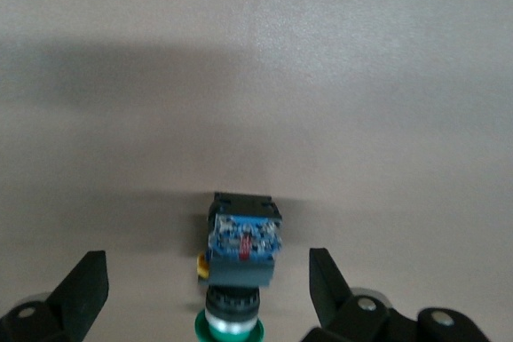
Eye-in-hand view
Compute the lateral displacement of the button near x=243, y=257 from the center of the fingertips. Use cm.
right 1.7cm
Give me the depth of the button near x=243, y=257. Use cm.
16.9cm
